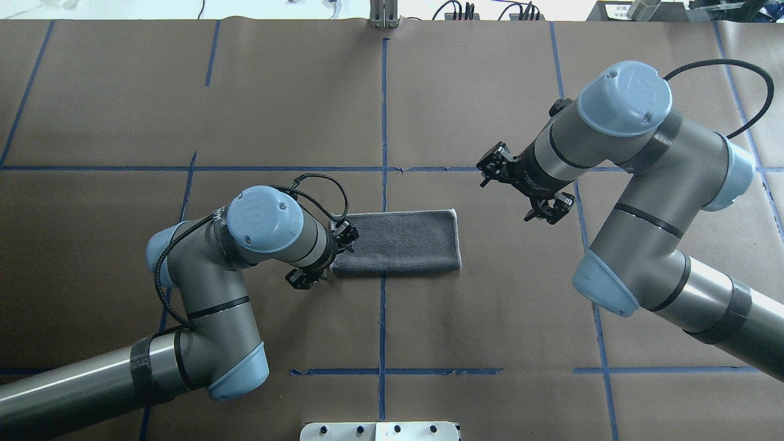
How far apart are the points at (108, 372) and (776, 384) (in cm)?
104.2
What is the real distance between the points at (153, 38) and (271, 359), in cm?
80.9
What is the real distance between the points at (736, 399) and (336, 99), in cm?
95.2
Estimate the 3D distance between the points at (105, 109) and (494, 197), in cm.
86.2
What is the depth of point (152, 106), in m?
0.94
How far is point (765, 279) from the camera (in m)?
0.82
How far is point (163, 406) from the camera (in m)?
0.73
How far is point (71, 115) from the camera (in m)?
0.93
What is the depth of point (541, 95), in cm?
96.9
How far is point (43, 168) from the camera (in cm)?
89.0
